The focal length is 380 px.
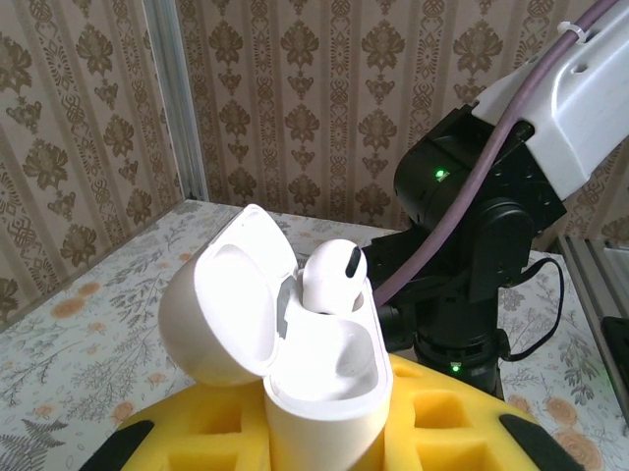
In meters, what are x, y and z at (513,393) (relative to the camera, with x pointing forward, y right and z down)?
(0.395, 0.204, 0.164)

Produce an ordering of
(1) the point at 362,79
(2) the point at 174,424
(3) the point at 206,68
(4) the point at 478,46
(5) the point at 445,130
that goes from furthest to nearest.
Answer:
(3) the point at 206,68
(1) the point at 362,79
(4) the point at 478,46
(5) the point at 445,130
(2) the point at 174,424

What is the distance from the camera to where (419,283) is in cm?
21.8

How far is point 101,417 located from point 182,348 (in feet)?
1.355

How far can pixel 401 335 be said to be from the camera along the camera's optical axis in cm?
23.4

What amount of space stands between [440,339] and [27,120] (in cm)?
58.1

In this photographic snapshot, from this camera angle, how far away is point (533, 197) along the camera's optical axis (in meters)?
0.196

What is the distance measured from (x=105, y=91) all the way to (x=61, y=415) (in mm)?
486

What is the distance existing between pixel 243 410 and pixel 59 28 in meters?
0.664

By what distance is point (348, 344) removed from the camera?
71 mm

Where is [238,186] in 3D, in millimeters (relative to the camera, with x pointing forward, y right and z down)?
(831, -173, -107)

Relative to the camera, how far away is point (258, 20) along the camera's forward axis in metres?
0.640

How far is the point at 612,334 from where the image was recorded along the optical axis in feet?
1.477

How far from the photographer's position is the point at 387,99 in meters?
0.638

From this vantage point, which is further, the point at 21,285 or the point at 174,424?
the point at 21,285

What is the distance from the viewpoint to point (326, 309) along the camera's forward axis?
8.0 centimetres

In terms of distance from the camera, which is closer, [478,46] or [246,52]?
[478,46]

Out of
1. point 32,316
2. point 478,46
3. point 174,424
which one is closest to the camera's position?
point 174,424

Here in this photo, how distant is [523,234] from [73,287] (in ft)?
1.941

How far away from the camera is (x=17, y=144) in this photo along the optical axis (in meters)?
0.501

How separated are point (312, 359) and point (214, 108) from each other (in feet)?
2.513

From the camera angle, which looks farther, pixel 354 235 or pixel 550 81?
pixel 354 235

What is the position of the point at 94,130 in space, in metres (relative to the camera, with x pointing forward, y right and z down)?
(0.609, -0.358, -0.169)
